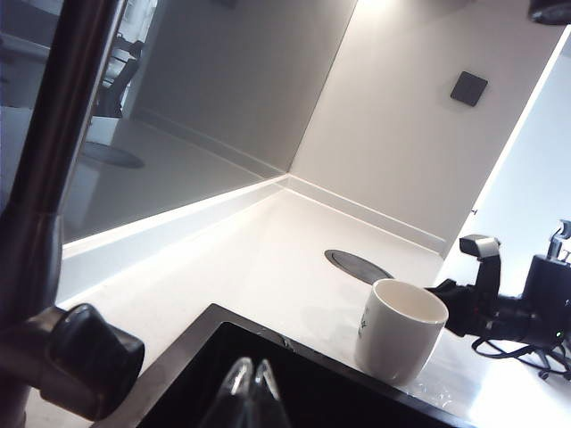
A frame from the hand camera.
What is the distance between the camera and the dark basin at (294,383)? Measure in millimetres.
443mm
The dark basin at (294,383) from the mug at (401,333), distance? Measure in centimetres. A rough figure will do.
13cm
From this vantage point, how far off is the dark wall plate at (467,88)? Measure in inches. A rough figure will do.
48in
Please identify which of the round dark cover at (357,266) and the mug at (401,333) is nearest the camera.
The mug
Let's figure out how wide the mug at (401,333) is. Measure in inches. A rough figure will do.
3in
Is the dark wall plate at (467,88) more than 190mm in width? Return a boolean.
False
